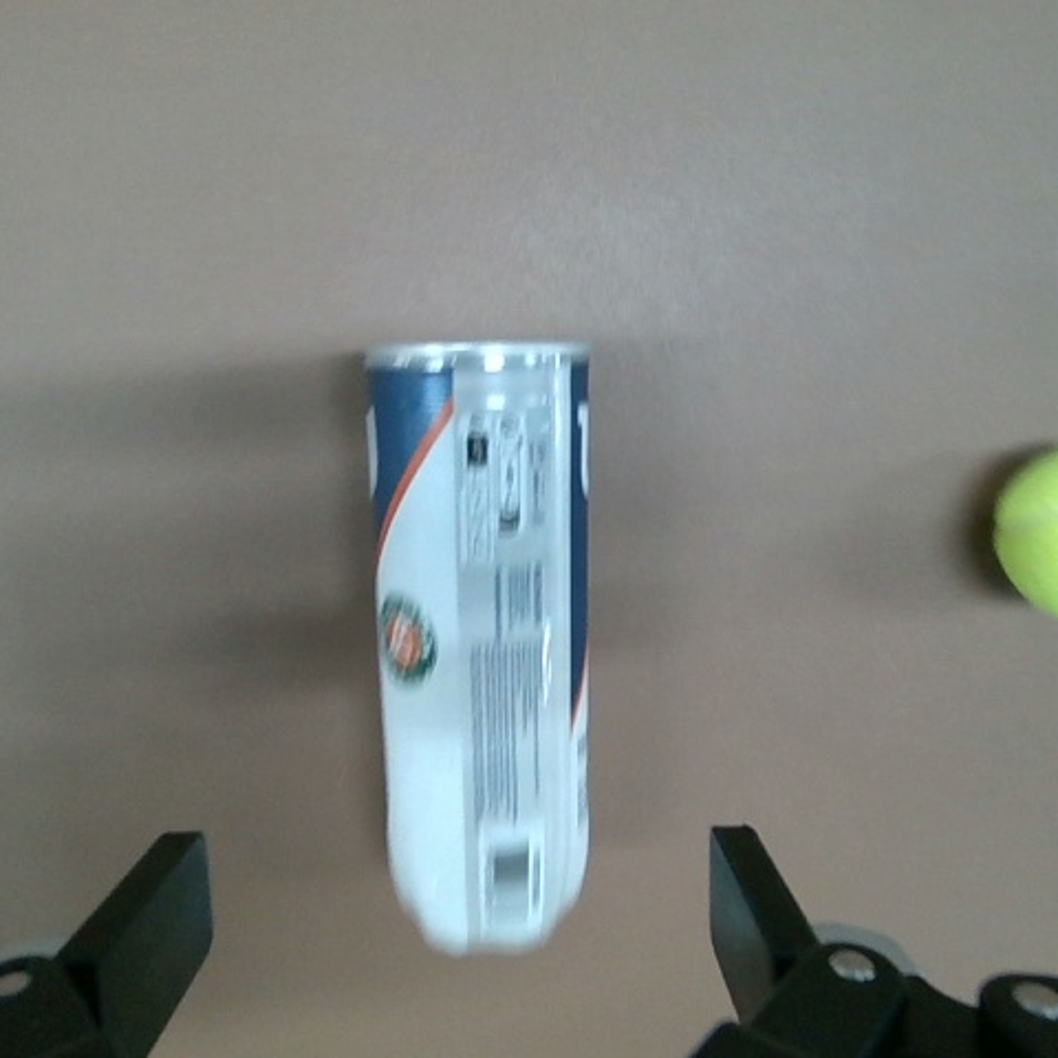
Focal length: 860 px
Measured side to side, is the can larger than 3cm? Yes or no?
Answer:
yes
